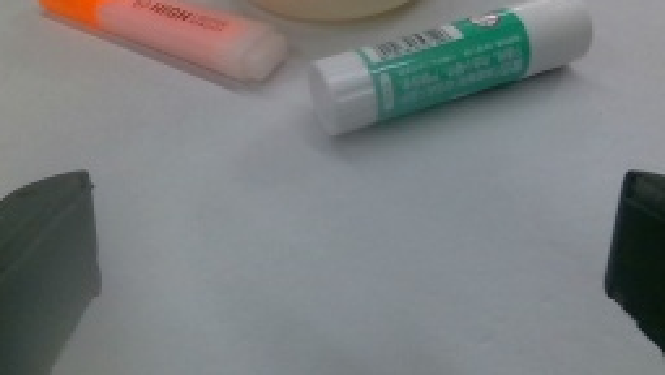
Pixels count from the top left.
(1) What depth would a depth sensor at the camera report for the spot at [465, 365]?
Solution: 14.0 centimeters
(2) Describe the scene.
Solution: An orange highlighter and a green and white glue stick lie on a white surface. Part of a round, cream-coloured object shows at the top edge between them. Two dark gripper fingers reach in from the left and right sides, with nothing held between them.
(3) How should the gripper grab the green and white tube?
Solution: Across its narrow middle, gently.
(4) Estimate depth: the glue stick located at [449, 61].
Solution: 18.1 centimeters
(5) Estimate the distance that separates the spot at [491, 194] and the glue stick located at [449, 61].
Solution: 4.4 centimeters
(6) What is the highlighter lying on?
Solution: The highlighter is lying on a plain white surface.
